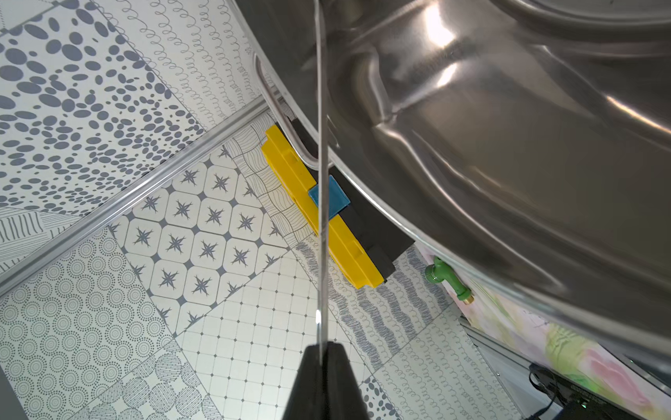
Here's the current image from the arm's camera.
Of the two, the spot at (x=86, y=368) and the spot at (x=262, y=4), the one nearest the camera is the spot at (x=262, y=4).
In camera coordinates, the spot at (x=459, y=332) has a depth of 71 centimetres.
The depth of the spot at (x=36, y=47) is 28 centimetres.
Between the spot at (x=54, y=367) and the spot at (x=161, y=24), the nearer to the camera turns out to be the spot at (x=161, y=24).
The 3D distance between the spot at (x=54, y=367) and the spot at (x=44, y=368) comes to 2 centimetres.
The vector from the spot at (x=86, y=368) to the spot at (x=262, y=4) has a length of 83 centimetres.
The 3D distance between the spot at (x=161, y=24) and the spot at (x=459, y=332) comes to 87 centimetres.
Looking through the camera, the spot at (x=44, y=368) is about 57 centimetres away.
